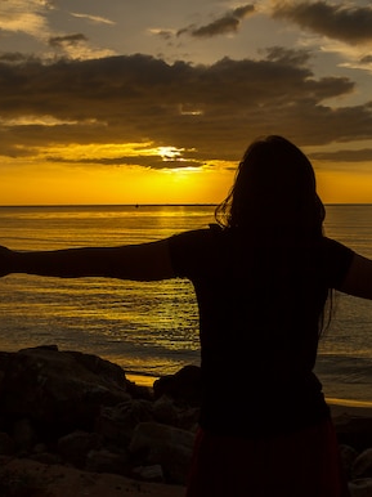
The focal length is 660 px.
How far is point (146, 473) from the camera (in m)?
7.582
